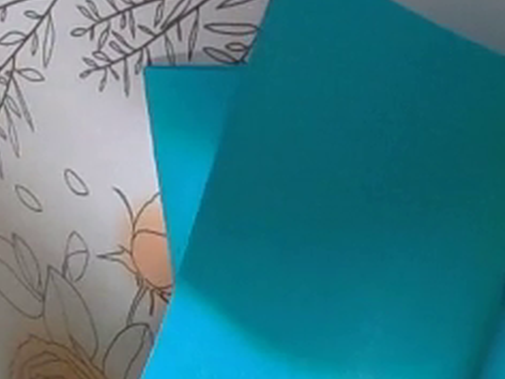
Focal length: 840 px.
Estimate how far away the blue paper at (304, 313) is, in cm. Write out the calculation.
Actual size ≈ 3.3 cm
Opposite edges: (182, 268), (471, 375)
Size in the image = √((471 - 182)² + (375 - 268)²) = 308 px
Depth = focal length · actual size / size in the image = 840 · 3.3 / 308 = 9.0 cm
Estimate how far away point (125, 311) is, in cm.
14.0
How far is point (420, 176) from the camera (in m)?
0.083
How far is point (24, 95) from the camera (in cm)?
14.5
